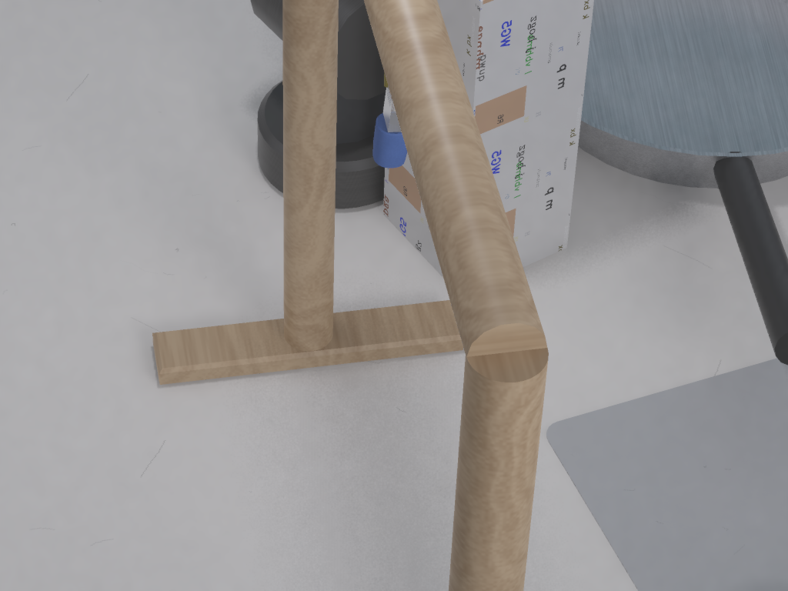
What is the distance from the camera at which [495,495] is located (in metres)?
0.777

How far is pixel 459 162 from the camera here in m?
0.792

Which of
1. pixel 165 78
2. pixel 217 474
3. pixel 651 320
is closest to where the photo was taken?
pixel 217 474

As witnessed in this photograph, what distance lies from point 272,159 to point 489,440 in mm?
609

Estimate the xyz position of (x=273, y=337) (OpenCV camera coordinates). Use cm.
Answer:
(-6.3, 2.2, 126.5)

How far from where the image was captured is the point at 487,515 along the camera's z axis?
0.784 m

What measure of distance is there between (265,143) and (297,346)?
14.5cm

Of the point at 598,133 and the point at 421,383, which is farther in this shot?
the point at 598,133

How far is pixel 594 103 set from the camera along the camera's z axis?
1.420 metres

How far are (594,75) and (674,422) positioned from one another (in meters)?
0.275

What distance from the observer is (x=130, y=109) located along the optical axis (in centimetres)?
141.0

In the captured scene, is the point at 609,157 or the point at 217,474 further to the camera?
the point at 609,157

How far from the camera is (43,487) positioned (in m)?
1.203

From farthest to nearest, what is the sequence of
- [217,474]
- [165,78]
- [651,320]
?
[165,78] → [651,320] → [217,474]

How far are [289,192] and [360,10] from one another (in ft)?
0.417

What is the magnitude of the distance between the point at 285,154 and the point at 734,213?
26.2 centimetres

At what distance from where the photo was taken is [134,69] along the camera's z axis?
143.6 centimetres

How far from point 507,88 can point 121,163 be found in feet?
0.867

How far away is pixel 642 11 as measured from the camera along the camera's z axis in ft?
4.868

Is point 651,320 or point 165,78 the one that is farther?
point 165,78

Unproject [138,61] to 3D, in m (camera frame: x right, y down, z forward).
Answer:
(-0.152, -0.139, 1.441)

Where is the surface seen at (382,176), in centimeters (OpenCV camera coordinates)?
(-0.7, -6.6, 134.2)

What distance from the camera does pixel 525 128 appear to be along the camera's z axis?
4.101 ft
